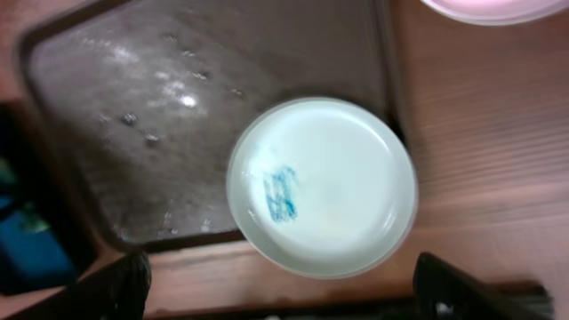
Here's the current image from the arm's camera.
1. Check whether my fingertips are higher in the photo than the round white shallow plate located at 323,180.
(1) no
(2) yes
(1) no
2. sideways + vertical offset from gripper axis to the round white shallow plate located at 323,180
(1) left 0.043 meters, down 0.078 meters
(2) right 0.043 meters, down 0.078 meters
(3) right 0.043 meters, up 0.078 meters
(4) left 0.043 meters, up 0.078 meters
(2) right 0.043 meters, down 0.078 meters
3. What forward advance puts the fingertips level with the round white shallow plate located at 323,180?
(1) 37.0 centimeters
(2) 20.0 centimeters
(2) 20.0 centimeters
